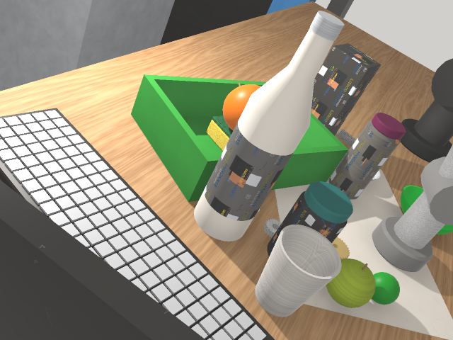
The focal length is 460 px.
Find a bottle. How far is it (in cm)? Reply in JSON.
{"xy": [265, 138], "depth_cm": 51.2}
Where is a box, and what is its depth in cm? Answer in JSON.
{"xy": [340, 84], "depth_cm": 81.2}
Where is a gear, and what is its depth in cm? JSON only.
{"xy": [271, 227], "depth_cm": 65.2}
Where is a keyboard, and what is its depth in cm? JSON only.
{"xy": [115, 222], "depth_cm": 53.3}
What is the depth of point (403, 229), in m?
0.70
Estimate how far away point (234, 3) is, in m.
4.14
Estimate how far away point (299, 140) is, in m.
0.53
